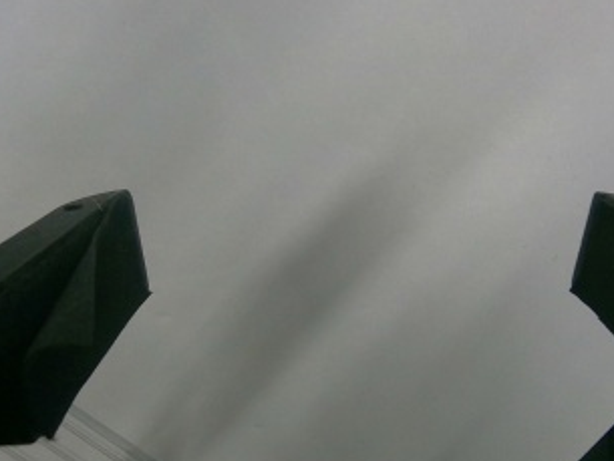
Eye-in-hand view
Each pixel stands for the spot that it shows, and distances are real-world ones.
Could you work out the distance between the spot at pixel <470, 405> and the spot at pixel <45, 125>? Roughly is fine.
about 0.19 m
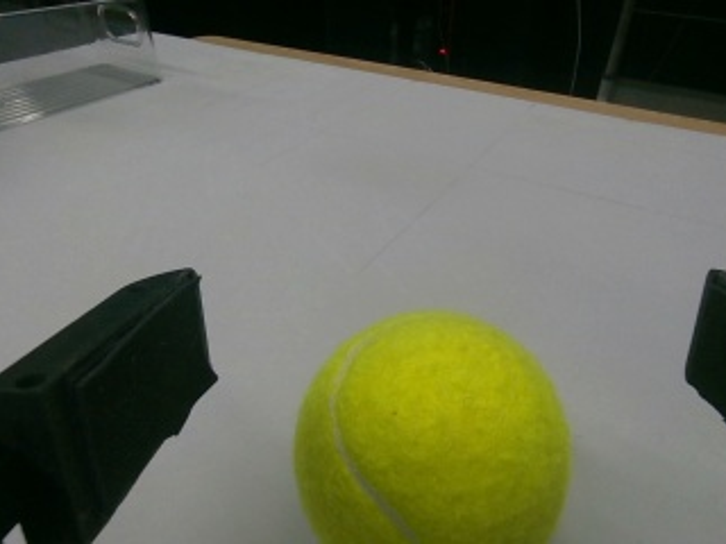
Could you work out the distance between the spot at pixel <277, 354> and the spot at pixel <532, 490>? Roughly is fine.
about 0.12 m
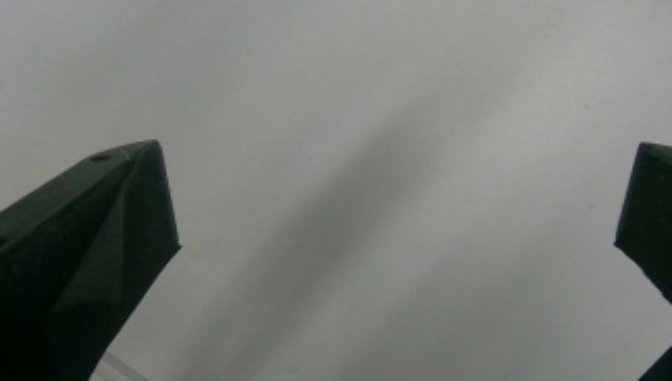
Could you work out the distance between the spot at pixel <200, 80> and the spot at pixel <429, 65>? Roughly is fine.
about 0.08 m
